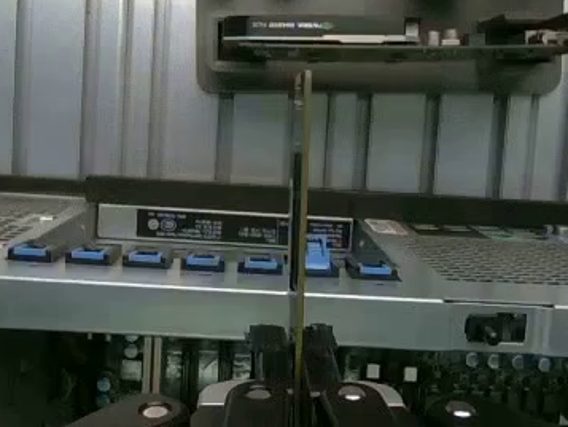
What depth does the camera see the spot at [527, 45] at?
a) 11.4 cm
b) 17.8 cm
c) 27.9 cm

c

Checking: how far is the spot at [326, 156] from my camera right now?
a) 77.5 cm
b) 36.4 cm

b

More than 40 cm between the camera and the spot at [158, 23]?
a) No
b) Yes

a

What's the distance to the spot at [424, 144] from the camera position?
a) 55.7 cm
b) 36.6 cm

b

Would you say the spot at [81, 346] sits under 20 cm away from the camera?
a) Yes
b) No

b

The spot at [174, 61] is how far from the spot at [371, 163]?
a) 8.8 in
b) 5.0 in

b

